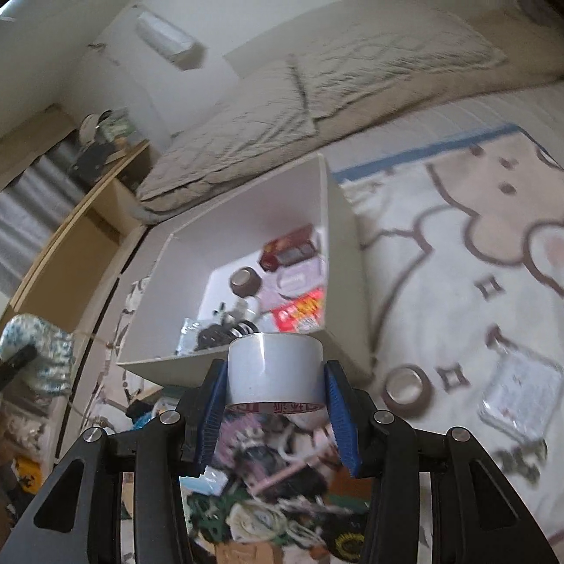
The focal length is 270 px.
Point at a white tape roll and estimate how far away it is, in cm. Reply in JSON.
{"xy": [275, 371], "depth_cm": 9.9}
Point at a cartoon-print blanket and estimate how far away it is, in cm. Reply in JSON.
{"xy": [487, 251], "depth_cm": 22.9}
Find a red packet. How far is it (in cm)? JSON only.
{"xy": [299, 316], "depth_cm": 28.7}
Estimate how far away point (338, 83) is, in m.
0.55
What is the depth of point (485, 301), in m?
0.21
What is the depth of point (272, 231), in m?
0.44
